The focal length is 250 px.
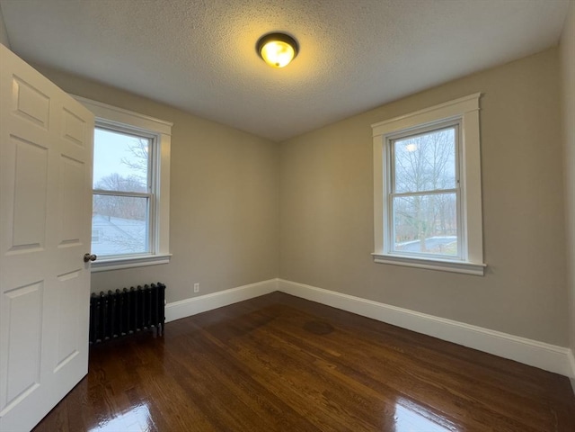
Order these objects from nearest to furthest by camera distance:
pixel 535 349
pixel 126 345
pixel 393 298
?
pixel 535 349 → pixel 126 345 → pixel 393 298

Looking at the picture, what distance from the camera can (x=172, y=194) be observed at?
10.1ft

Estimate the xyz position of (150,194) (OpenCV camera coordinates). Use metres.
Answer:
(-1.64, -0.25, 2.96)

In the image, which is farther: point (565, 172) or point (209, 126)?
point (209, 126)

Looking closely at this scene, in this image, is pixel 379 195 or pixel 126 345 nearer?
pixel 126 345

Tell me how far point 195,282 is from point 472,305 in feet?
10.3

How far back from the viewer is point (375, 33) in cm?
189

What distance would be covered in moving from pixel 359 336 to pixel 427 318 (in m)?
0.75

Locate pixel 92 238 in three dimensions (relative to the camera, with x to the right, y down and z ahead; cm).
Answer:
(-201, 24, 255)

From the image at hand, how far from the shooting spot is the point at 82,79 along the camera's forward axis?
8.08 feet

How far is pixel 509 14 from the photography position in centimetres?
171

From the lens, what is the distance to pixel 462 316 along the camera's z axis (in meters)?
2.45

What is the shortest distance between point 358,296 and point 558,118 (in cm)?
257

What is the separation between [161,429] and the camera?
1444 mm

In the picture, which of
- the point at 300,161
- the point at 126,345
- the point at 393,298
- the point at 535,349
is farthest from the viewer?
the point at 300,161

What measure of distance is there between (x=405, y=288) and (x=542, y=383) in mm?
1207

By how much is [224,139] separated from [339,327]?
2.96m

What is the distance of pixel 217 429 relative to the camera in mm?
1450

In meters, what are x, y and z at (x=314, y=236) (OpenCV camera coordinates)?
(0.41, 0.31, 3.84)

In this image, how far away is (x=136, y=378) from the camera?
6.30 ft

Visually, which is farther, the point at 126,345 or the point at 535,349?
the point at 126,345

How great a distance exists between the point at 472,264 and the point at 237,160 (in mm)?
3196

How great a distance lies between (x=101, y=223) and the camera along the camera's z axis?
2625mm
